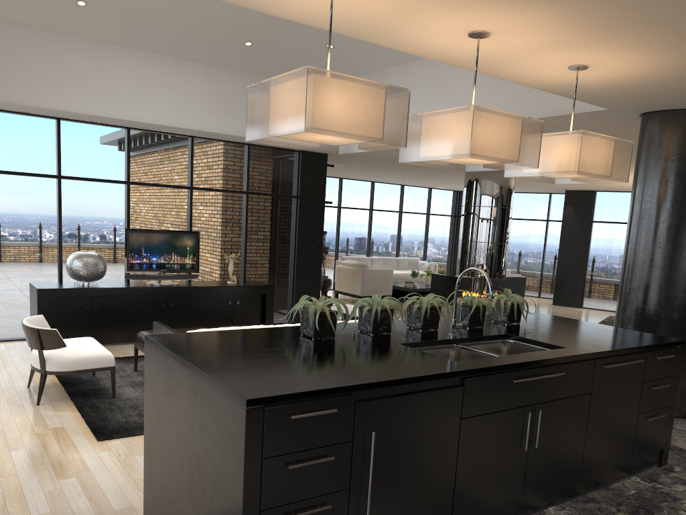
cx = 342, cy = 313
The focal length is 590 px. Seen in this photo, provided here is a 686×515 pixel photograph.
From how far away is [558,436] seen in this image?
317cm

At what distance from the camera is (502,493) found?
2.97 meters

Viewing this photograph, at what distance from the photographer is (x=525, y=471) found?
3.06m

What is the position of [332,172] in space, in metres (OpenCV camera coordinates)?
(-0.23, -3.10, 12.98)

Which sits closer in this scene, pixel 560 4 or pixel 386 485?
pixel 386 485

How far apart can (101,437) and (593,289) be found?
12313mm

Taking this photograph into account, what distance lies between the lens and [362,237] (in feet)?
49.4

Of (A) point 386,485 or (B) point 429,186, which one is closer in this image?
(A) point 386,485

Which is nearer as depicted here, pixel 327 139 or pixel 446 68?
pixel 327 139

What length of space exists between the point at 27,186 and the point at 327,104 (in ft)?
20.0

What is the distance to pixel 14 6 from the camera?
600cm

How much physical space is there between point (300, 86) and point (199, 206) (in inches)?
250

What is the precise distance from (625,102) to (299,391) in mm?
3904

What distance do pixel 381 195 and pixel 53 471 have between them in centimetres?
1242

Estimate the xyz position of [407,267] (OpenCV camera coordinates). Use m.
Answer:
(1.70, -1.22, 15.59)

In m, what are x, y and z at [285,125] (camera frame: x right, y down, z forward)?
(-0.24, -0.80, 2.50)

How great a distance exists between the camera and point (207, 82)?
7550 millimetres

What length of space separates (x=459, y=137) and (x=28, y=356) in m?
5.65

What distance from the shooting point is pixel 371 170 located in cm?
1191

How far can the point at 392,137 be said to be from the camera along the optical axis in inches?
104

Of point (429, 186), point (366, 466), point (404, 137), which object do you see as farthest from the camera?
point (429, 186)

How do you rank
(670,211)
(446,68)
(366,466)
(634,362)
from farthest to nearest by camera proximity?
(446,68) → (670,211) → (634,362) → (366,466)

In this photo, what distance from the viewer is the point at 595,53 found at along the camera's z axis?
3425 mm
